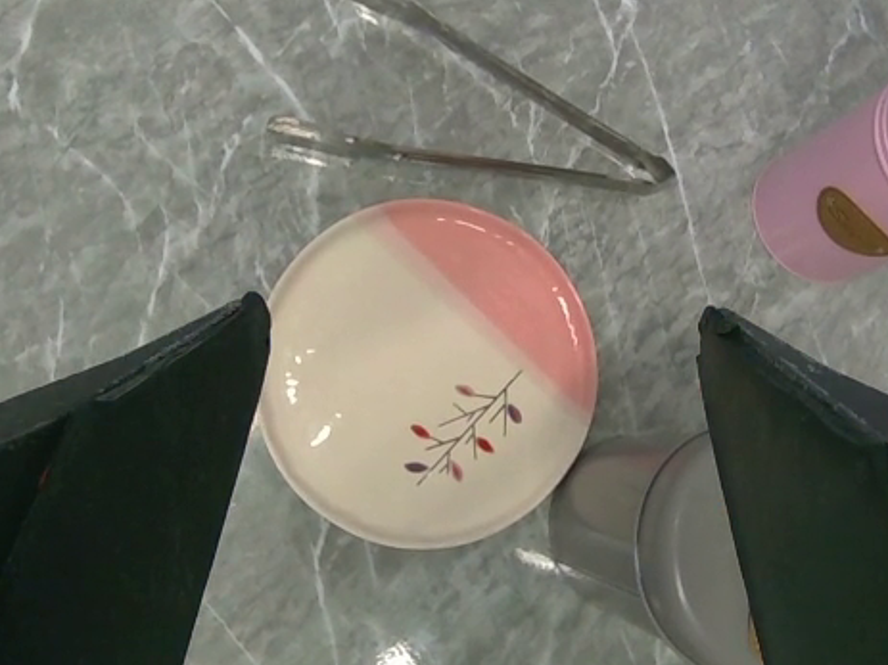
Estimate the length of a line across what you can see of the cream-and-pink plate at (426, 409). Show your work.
True size ≈ 20.9 cm
Edges: (412, 546), (448, 201)
Apparent size = √((448 - 412)² + (546 - 201)²) = 347 px
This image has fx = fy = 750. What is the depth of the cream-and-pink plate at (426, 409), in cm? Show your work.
Distance = focal length × true size / apparent size = 750 × 20.9 / 347 = 45.2 cm
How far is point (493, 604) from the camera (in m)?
0.437
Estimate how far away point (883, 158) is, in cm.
42.7
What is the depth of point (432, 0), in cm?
54.5
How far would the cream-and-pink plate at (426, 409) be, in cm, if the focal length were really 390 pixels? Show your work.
Distance = focal length × true size / apparent size = 390 × 20.9 / 347 = 23.5 cm
